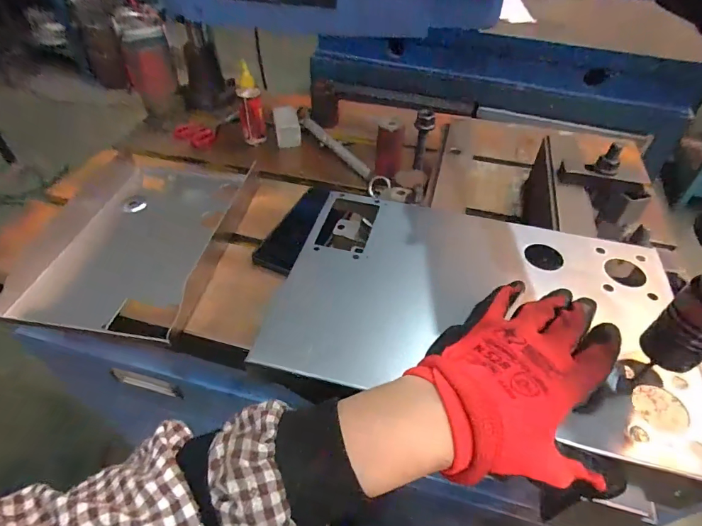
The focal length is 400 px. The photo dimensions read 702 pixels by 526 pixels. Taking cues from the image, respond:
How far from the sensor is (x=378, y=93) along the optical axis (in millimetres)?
1163

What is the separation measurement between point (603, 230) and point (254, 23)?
0.817m

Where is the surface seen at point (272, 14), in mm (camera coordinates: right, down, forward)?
(-177, -561, 909)

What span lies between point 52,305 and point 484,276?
20.84 inches

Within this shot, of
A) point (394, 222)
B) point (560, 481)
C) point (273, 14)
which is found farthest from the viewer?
point (273, 14)

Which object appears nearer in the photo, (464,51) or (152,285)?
(152,285)

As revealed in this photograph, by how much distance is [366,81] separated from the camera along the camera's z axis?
112.4 cm

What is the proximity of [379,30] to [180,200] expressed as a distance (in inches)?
28.57

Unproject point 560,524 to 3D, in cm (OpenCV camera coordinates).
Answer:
(36.1, 45.1, 69.5)

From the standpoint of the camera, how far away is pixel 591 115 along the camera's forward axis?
1.060m

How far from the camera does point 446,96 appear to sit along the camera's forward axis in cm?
117.4

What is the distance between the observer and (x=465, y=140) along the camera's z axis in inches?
23.21

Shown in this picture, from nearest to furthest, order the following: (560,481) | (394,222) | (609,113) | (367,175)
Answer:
(560,481), (394,222), (367,175), (609,113)

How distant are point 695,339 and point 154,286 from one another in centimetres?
66.7

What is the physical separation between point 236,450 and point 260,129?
611 mm

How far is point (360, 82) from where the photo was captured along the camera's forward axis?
44.33 inches

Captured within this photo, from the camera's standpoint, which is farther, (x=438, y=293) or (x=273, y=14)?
(x=273, y=14)

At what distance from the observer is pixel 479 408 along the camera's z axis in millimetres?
206

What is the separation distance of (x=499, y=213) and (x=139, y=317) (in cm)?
50.7

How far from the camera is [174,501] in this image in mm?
196

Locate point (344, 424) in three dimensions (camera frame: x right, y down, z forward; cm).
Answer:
(-0.4, 8.6, 21.4)

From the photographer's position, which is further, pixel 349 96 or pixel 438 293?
pixel 349 96

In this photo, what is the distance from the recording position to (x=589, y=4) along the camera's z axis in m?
0.986
